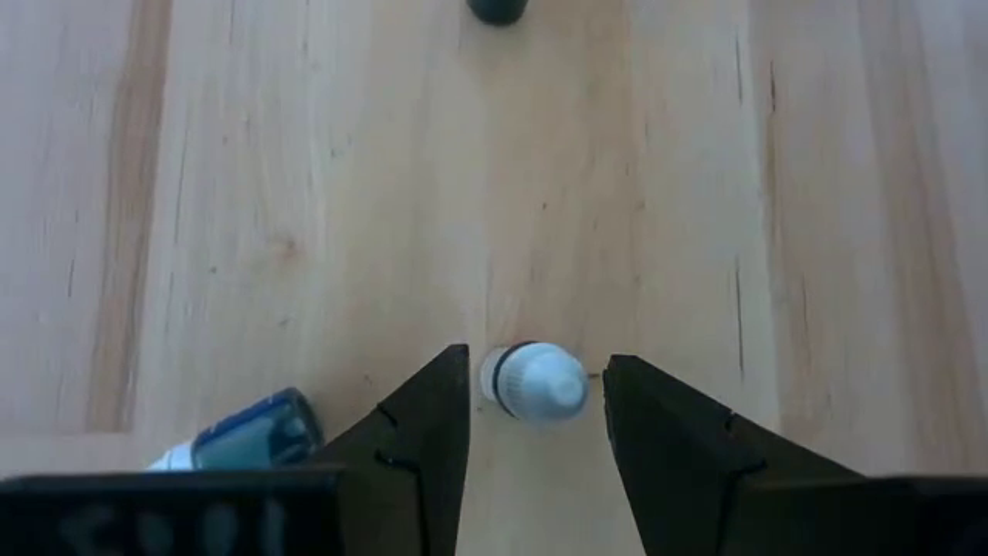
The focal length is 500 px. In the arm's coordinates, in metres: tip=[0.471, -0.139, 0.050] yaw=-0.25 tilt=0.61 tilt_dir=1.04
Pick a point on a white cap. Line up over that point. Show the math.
White cap: pixel (539, 380)
Going straight down, the gripper lands at: (544, 370)
Offset right in the picture ≈ -0.003 m
Offset up in the picture ≈ -0.003 m
Picture right, in the arm's axes = (cos(yaw), sin(yaw)) = (cos(-0.25), sin(-0.25)) = (0.969, -0.247)
Picture up, in the arm's axes = (-sin(yaw), cos(yaw)) = (0.247, 0.969)
Move = offset right * picture right + offset up * picture up = -0.003 * (0.969, -0.247) + (-0.003) * (0.247, 0.969) = (-0.004, -0.002) m
Target = tip + move = (0.471, -0.139) + (-0.004, -0.002) = (0.467, -0.141) m
Length of the move = sqrt((-0.004)^2 + (-0.002)^2) = 0.004 m
Already lined up (within 0.02 m)? 0.004 < 0.02, so yes
